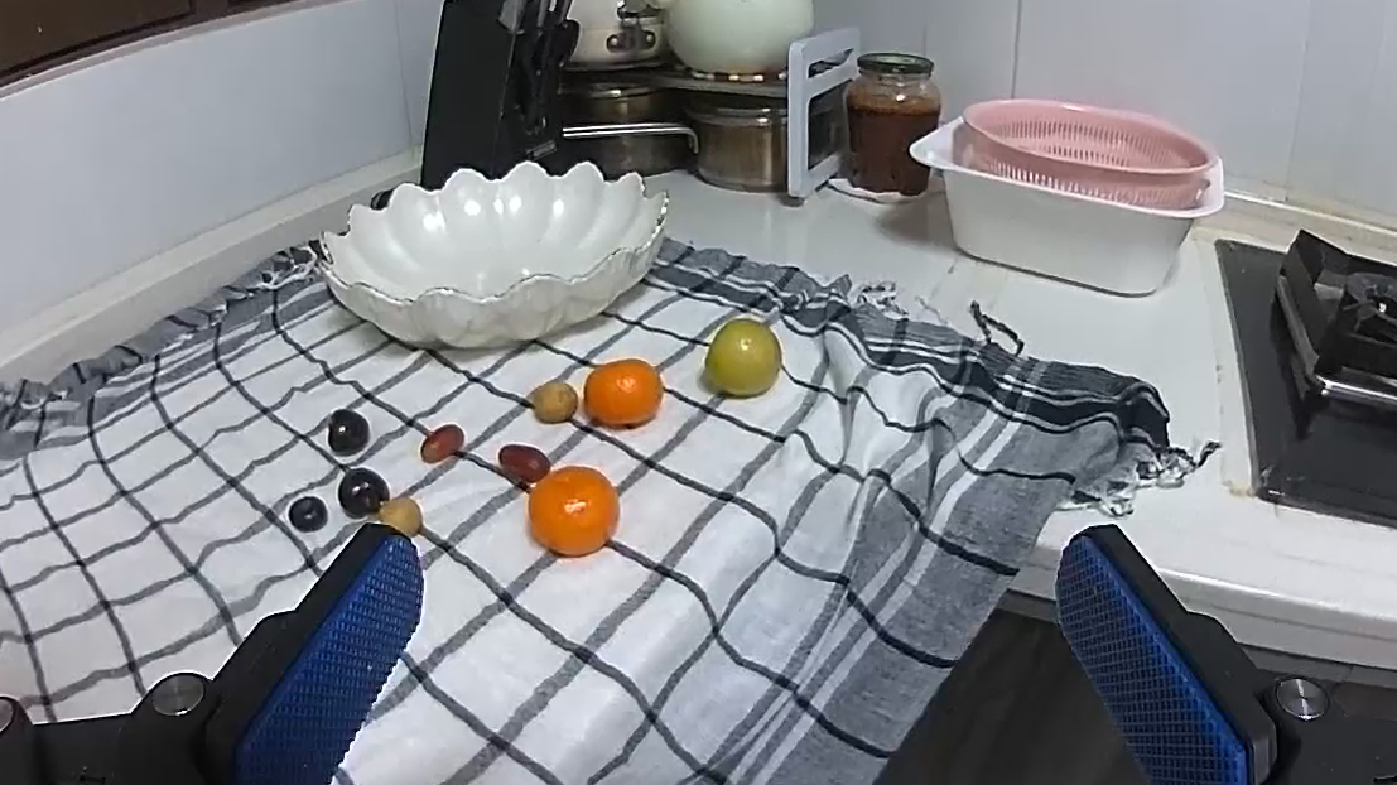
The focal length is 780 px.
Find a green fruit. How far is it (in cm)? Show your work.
Position in the image: (745, 361)
Edge pixels: (743, 318), (743, 396)
Size in the image = 396 - 318 = 78 px
Real size ≈ 4.8 cm
Distance from the camera = focal length · real size / size in the image = 780 · 4.8 / 78 = 48.0 cm
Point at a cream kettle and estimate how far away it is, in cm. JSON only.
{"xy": [738, 8], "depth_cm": 73.4}
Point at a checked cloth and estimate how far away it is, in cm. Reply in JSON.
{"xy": [598, 754], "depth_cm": 27.6}
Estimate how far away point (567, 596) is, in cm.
33.7
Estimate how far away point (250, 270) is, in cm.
64.4
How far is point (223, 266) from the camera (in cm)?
61.8
